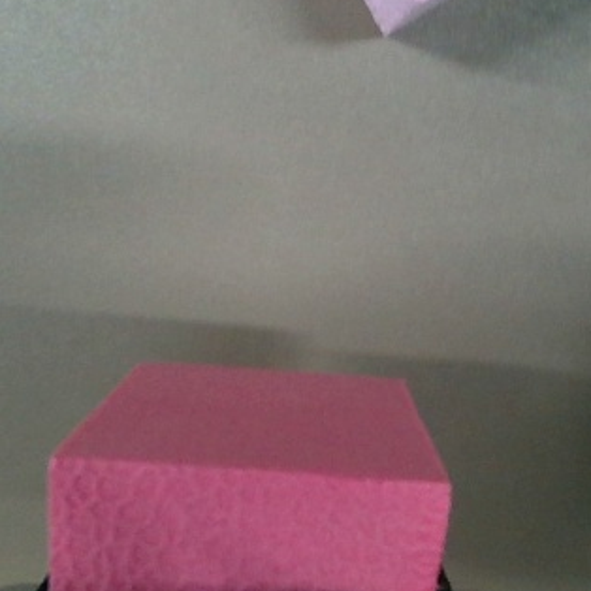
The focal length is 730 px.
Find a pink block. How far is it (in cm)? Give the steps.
Location: (249, 518)
Endpoints: (51, 552), (441, 552)
Span in pixels = 441 - 51 = 390 px
Actual span ≈ 5.9 cm
Distance from the camera = focal length * actual span / span in pixels = 730 * 5.9 / 390 = 11.0 cm
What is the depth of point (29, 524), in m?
0.244
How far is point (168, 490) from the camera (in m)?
0.107
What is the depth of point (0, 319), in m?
0.228
